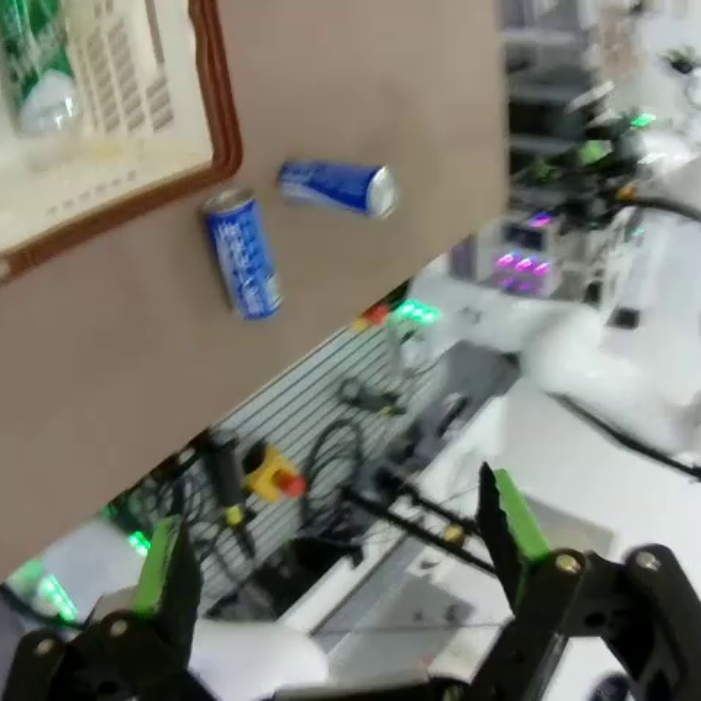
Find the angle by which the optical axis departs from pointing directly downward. About 56 deg
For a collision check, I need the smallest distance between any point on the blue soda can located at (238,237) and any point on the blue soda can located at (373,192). About 4.3 cm
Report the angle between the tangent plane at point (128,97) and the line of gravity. About 2 deg
